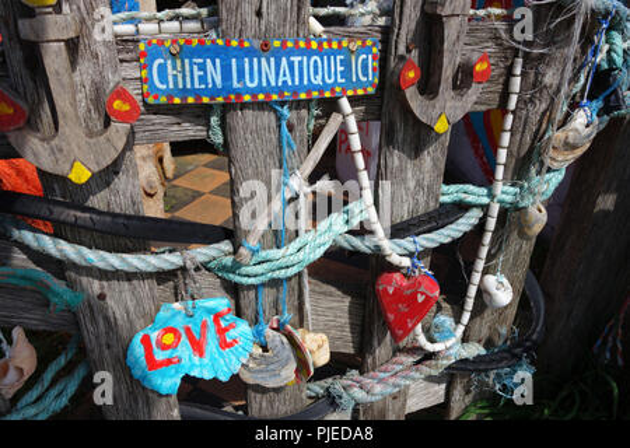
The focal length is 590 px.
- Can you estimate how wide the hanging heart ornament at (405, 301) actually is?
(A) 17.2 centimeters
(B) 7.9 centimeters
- (B) 7.9 centimeters
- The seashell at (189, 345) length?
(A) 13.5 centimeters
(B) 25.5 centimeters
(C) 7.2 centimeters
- (A) 13.5 centimeters
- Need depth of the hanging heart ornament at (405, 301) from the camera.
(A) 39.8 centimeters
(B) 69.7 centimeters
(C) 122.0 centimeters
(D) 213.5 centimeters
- (B) 69.7 centimeters
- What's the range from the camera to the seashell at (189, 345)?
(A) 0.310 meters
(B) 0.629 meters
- (B) 0.629 meters
